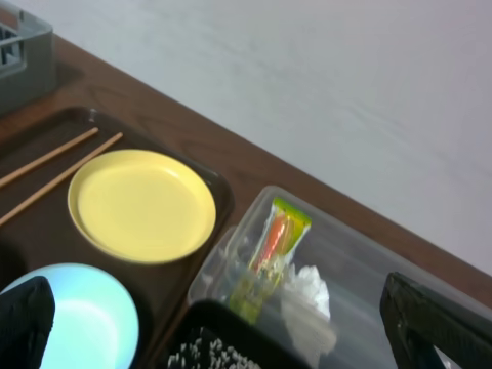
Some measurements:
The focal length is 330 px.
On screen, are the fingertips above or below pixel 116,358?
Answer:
Above.
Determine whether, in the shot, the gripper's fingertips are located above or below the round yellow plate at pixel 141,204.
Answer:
Below.
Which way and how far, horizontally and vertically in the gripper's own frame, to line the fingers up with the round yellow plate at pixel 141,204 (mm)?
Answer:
91 millimetres to the left, 134 millimetres down.
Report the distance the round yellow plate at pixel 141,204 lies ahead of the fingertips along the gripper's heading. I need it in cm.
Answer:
About 31.0 centimetres.
